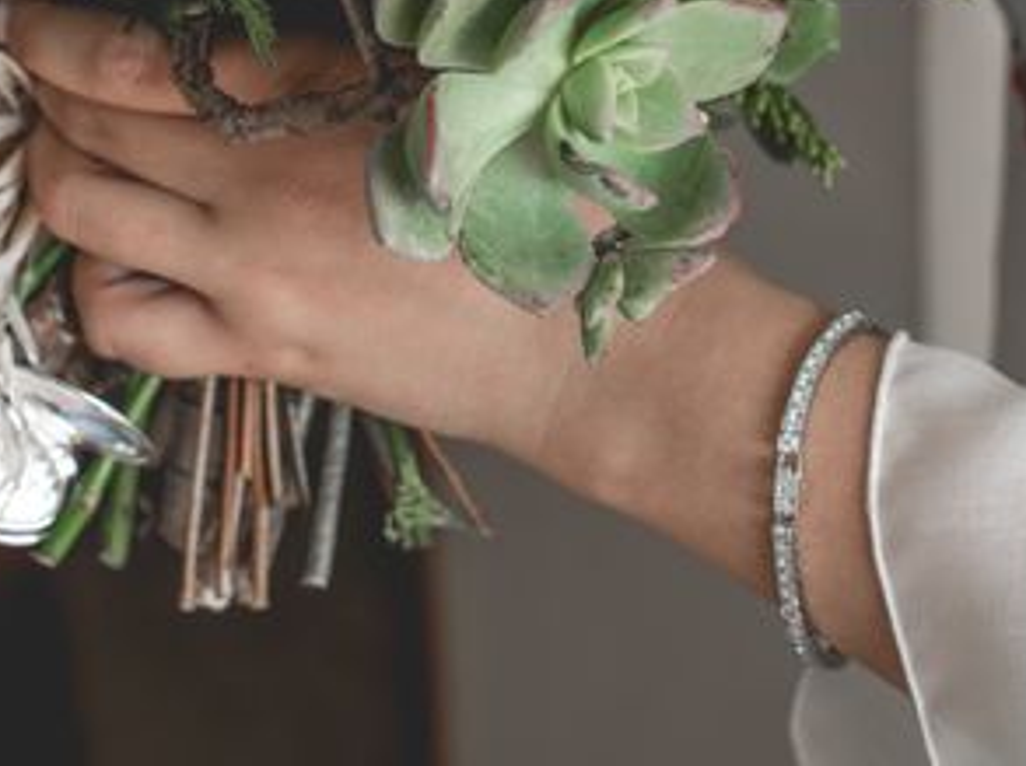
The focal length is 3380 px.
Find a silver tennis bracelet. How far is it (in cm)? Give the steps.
Pixel: (796, 480)
Endpoints: (800, 662), (838, 313)
Size in the image = √((838 - 800)² + (662 - 313)²) = 351 px
Physical size ≈ 6.2 cm
Depth = focal length × physical size / size in the image = 3380 × 6.2 / 351 = 59.7 cm
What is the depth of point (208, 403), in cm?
63.3
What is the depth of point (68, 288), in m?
0.64
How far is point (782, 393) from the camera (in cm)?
59.0
